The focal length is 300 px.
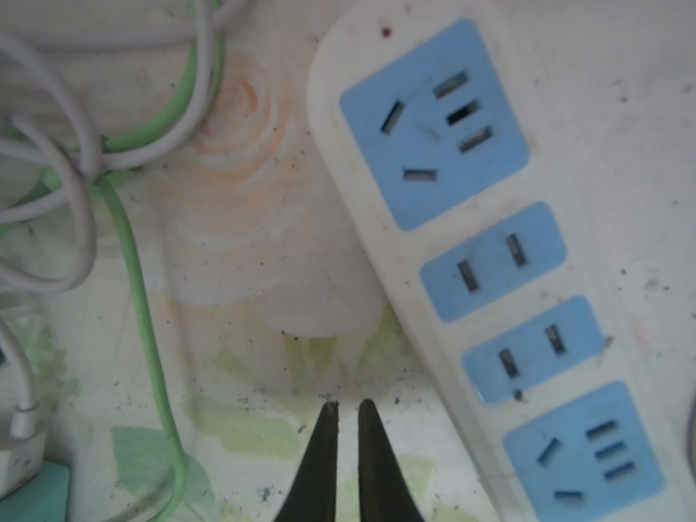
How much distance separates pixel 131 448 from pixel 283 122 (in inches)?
5.07

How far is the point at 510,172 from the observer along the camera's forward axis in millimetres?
72

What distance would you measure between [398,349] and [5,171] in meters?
0.148

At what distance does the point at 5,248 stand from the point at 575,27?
0.664 feet

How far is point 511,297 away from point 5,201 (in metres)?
0.166

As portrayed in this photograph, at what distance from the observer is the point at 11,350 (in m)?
0.099

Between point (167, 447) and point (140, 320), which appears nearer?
point (140, 320)

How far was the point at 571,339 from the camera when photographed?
0.078 m

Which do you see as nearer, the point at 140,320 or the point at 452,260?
the point at 452,260

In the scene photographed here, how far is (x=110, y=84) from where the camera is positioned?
0.316ft

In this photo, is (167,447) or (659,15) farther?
(167,447)

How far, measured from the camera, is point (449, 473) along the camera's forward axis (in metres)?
0.116

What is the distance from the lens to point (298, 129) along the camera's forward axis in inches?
3.80

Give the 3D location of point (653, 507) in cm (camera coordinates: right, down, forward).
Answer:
(8.5, 6.4, 8.5)

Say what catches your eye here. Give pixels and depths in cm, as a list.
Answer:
- white power strip (487, 269): 7.4 cm

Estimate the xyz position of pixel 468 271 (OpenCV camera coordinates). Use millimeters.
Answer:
(30, 2, 74)

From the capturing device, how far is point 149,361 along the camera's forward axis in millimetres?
102

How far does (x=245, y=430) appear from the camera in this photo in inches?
4.57
